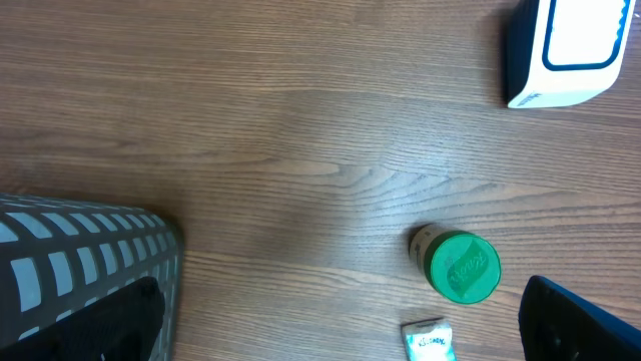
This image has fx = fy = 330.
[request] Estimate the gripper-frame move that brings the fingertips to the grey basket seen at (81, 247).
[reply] In the end effector's own frame, reaching the grey basket seen at (81, 247) takes a move of 14.8 cm to the left, 5.3 cm down and 9.1 cm forward.
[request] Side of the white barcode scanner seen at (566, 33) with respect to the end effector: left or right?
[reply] Should be right.
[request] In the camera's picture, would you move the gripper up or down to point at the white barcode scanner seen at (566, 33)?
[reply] Head up to aim at the white barcode scanner seen at (566, 33).
